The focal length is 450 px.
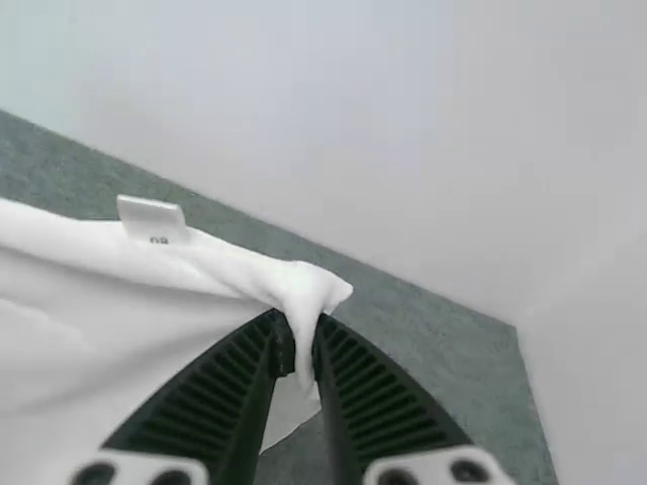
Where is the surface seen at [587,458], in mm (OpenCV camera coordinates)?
(283, 240, 507)

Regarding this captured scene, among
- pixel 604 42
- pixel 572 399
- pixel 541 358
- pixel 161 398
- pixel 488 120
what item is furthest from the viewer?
pixel 541 358

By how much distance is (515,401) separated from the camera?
601mm

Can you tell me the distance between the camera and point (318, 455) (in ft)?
1.42

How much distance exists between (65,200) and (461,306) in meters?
0.54

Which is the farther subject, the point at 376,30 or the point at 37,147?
the point at 37,147

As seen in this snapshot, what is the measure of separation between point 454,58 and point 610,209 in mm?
272

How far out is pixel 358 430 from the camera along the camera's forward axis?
8.7 centimetres

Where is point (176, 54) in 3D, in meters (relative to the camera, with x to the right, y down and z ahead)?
(-0.164, -0.197, 0.478)

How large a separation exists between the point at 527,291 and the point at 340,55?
41.9cm

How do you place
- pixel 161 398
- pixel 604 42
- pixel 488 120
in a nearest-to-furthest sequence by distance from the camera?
1. pixel 161 398
2. pixel 604 42
3. pixel 488 120

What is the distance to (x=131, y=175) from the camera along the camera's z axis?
55.6 cm

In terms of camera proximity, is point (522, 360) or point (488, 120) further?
point (522, 360)

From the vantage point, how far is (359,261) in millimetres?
645

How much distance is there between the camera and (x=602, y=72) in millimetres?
440

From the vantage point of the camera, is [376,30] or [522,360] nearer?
[376,30]

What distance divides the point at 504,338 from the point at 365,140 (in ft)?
1.23

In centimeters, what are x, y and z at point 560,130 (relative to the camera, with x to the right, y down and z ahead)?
(24.0, -11.9, 48.5)

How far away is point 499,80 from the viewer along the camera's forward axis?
17.95 inches

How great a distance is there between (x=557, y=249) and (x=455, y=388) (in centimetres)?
22.3

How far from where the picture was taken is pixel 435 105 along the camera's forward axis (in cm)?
48.0

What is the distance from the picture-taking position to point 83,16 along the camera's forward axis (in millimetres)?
460

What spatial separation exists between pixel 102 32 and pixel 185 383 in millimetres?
496
